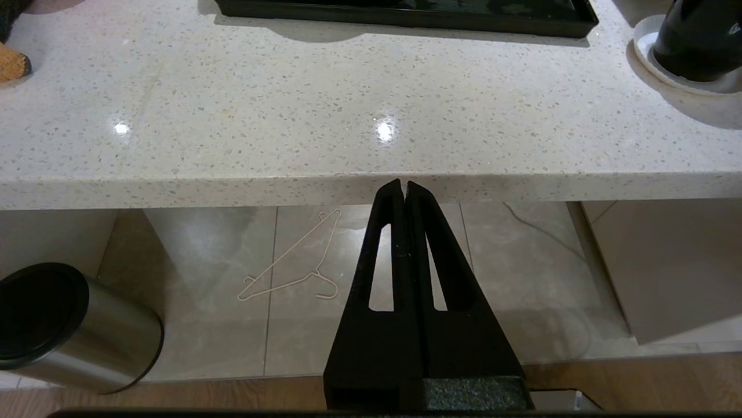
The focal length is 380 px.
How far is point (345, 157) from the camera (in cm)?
28.9
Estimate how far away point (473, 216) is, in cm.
128.4
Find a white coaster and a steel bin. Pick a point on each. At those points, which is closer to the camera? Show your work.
White coaster: at (648, 63), depth ≈ 33.7 cm
Steel bin: at (75, 328), depth ≈ 77.9 cm
Compare the depths: 33.7 < 77.9
Closer: white coaster
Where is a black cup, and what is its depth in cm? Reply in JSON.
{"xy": [698, 38], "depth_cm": 31.5}
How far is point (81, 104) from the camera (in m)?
0.300
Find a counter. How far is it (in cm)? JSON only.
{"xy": [348, 139], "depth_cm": 29.7}
